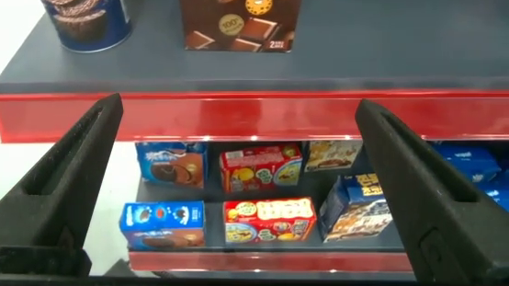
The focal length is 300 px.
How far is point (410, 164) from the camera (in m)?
0.09
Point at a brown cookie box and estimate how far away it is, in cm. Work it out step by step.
Pixel: (238, 1)
Endpoints: (180, 3), (300, 3)
Apparent span = 300 - 180 = 120 px
Physical span: about 8.3 cm
Depth = focal length * physical span / apparent span = 300 * 8.3 / 120 = 20.8 cm
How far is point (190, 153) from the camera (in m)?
0.53
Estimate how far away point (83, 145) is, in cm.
9.5
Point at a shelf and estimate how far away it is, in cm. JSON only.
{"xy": [381, 65], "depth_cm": 22.9}
